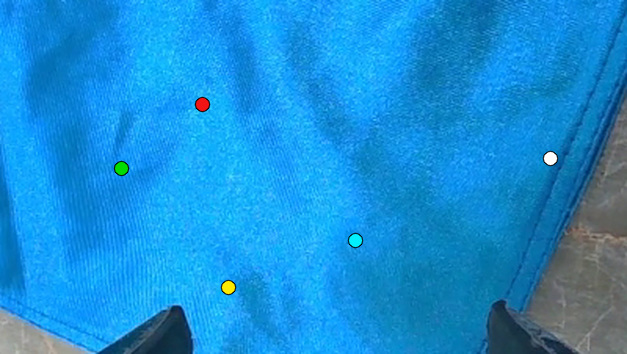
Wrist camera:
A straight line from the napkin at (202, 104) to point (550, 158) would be 9.7cm long.
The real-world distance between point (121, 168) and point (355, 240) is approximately 7.7cm.
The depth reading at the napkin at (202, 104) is 19.9cm.
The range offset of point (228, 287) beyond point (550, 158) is 3.7cm.
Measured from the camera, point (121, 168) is 21.1cm away.
